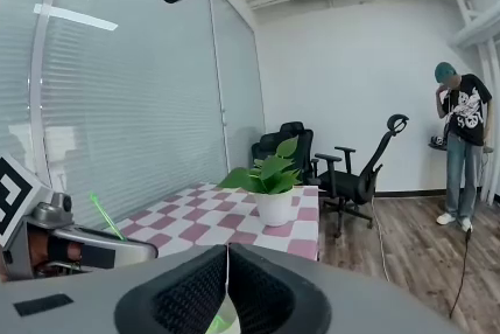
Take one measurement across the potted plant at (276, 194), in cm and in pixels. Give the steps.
True size ≈ 18.9 cm
Edges: (257, 158), (290, 218)
Size in pixels = √((290 − 257)² + (218 − 158)²) = 68 px
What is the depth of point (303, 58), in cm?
206.3
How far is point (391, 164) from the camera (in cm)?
176.7
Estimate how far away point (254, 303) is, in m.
0.075
